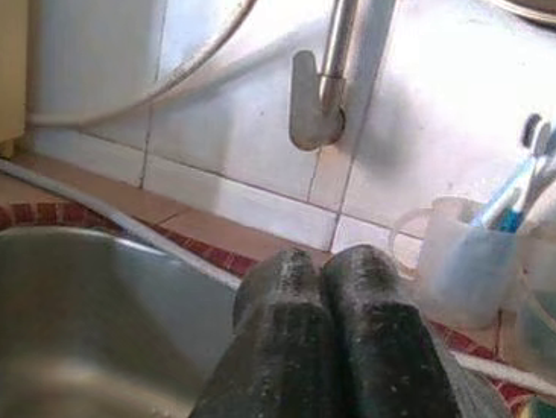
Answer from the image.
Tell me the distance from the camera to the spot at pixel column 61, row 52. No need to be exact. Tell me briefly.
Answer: Its depth is about 566mm.
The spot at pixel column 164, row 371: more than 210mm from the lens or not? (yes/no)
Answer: yes
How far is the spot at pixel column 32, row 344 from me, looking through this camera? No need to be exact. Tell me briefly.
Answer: Around 496mm.
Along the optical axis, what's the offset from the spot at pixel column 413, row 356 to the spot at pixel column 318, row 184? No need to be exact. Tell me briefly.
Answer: The spot at pixel column 318, row 184 is farther by 453mm.
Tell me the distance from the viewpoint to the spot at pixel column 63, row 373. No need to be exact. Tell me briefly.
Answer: It's 508mm away.
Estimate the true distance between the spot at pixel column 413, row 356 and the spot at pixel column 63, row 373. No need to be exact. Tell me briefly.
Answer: About 500mm apart.
